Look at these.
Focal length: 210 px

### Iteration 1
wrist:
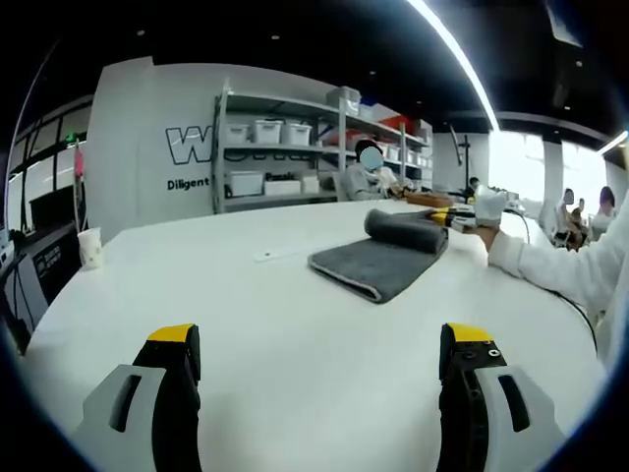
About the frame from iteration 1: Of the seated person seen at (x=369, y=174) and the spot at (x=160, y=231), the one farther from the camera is the seated person seen at (x=369, y=174).

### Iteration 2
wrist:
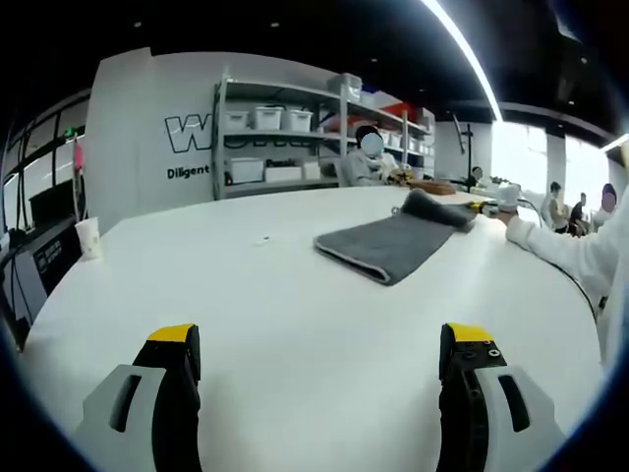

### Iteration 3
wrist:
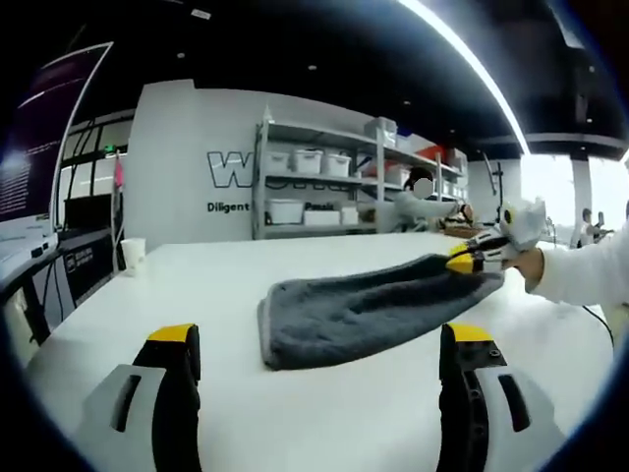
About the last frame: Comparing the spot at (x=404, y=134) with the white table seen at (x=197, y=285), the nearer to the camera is the white table seen at (x=197, y=285).
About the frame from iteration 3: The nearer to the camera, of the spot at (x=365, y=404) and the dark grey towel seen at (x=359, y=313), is the spot at (x=365, y=404).
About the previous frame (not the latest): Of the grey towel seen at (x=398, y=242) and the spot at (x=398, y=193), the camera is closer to the grey towel seen at (x=398, y=242).
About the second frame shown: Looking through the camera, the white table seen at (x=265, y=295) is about 22.2cm away.
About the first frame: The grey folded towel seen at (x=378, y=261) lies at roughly 34.8cm from the camera.
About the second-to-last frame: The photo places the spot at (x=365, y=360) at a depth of 13.8cm.
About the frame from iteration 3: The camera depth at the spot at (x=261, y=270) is 48.8cm.
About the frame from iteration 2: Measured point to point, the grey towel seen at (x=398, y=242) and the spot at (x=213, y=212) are 57.5cm apart.
